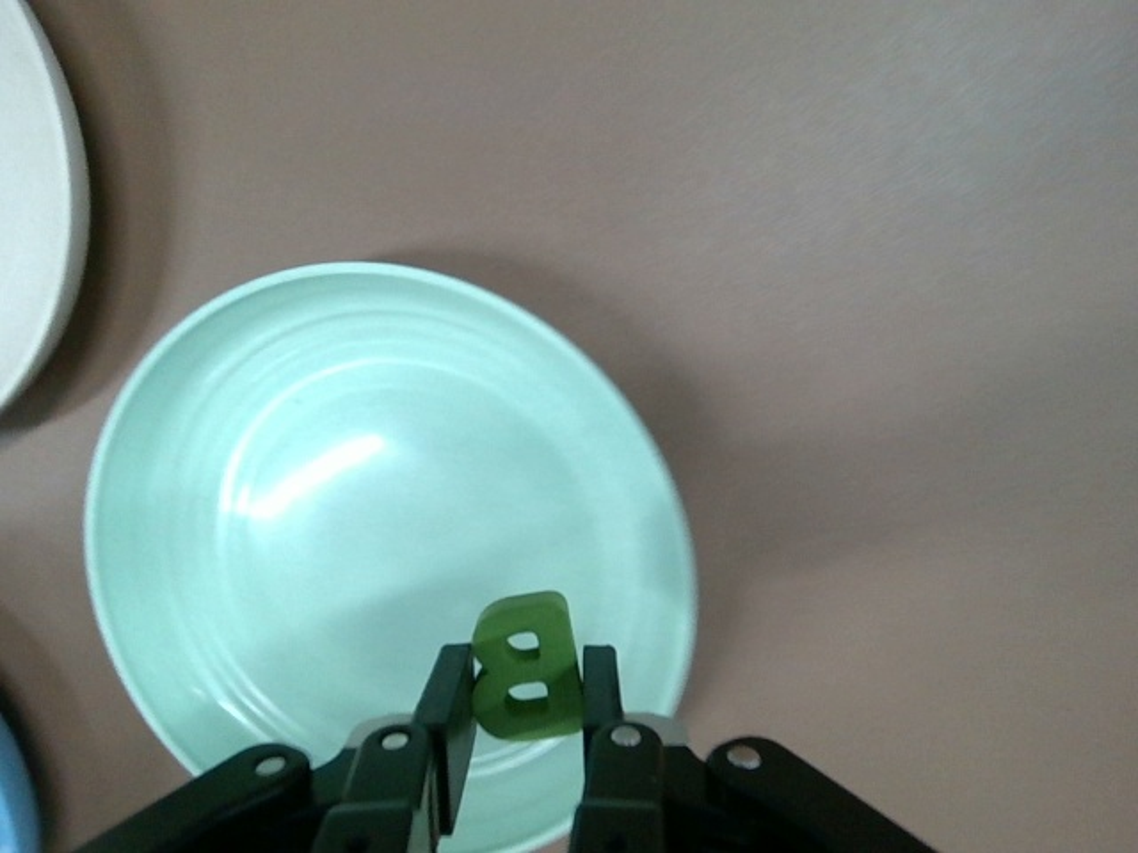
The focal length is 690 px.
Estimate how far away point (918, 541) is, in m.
0.213
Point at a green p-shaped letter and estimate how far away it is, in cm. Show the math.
Pixel: (527, 688)
Edges: (517, 596), (531, 738)
Size in the image = sqrt((531 - 517)^2 + (738 - 596)^2) = 143 px
Real size ≈ 3.1 cm
Distance from the camera = focal length * real size / size in the image = 690 * 3.1 / 143 = 15.0 cm
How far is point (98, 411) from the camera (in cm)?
24.9
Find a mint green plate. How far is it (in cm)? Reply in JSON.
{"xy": [358, 454], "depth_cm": 22.9}
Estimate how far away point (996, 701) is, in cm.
21.8
